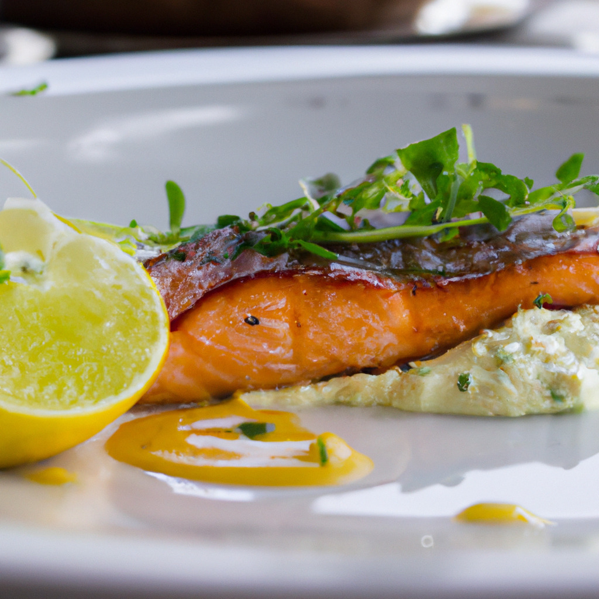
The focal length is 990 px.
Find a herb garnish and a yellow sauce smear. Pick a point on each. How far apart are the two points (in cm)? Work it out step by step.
Herb garnish: pixel (254, 429), depth ≈ 20.2 cm
Yellow sauce smear: pixel (237, 447), depth ≈ 19.6 cm
Offset across the image ≈ 0.4 cm
Depth offset = 20.2 − 19.6 = 0.6 cm
Total distance = √(offset across the image² + depth offset²) = √(0.4² + 0.6²) = 0.7 cm
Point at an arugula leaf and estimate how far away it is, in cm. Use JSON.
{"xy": [431, 158], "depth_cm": 22.1}
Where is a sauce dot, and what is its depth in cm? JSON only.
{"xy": [499, 515], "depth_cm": 17.7}
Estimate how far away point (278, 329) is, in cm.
21.6
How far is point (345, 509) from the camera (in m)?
0.18
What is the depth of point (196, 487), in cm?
18.6
